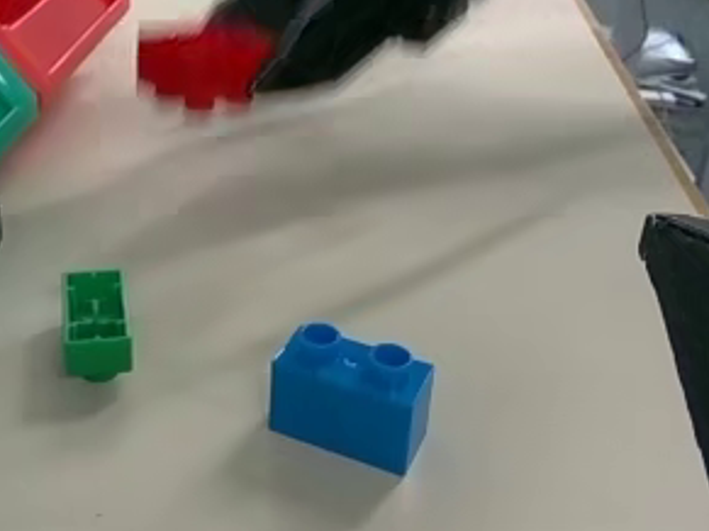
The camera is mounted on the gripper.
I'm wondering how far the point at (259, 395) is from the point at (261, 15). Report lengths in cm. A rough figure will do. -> Approximately 15 cm
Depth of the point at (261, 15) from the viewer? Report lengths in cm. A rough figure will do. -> Approximately 33 cm
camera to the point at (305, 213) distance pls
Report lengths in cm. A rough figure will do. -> Approximately 31 cm
